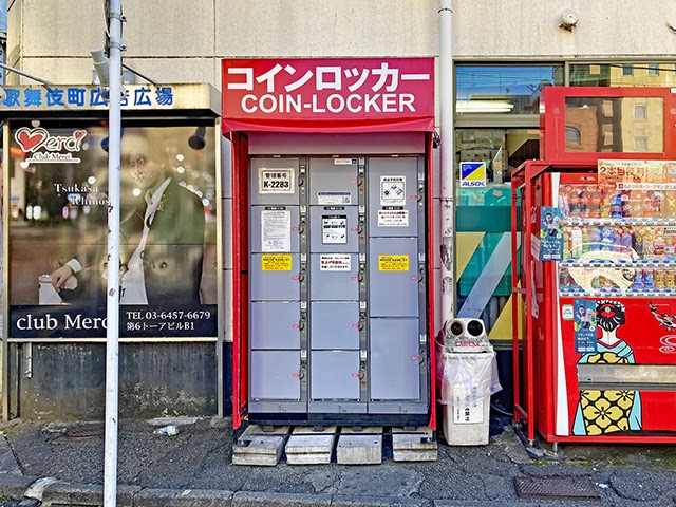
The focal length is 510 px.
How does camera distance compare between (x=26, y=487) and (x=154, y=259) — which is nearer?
(x=26, y=487)

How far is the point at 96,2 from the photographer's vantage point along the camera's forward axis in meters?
5.41

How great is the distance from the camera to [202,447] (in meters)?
4.46

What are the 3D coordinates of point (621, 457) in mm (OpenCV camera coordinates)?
(2327, 1677, 4145)

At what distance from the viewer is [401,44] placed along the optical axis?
5.31 metres

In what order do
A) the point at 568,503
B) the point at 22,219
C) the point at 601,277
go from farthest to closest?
the point at 22,219
the point at 601,277
the point at 568,503

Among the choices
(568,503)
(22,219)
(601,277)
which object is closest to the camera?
(568,503)

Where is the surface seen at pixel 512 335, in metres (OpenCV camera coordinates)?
(1.73, 0.81, 5.00)

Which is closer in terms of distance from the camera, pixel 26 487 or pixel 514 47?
pixel 26 487

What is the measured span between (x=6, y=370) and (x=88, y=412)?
37.0 inches

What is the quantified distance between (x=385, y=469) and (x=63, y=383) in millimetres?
3445

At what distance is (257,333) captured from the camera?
4539 mm

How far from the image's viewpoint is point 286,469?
3996 millimetres

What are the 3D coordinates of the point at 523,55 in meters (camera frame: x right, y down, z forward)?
(1.93, -2.06, 5.27)

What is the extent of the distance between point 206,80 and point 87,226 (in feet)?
6.44

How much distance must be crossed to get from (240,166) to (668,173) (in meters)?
3.53

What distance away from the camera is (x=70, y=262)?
5.19m

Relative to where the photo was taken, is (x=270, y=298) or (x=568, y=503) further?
(x=270, y=298)

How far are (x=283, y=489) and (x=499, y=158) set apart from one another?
150 inches

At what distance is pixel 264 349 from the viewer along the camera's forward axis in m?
4.53

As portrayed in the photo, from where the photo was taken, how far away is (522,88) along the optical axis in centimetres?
535

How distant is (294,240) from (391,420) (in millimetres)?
1805

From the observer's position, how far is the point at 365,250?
4.48 meters
